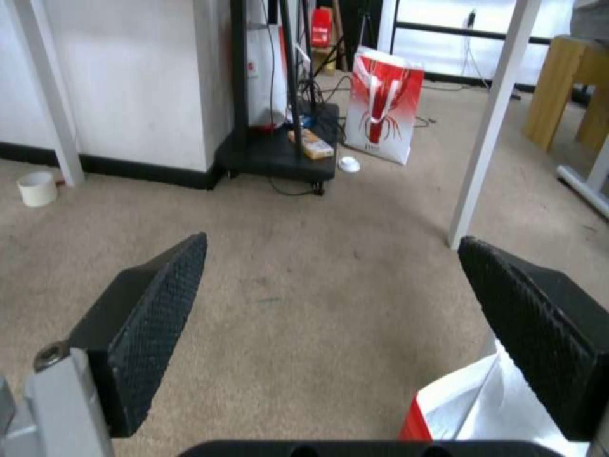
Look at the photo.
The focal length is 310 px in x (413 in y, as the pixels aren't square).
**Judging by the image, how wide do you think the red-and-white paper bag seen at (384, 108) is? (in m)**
roughly 0.283 m

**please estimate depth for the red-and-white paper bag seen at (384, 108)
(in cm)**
127.2 cm or so.

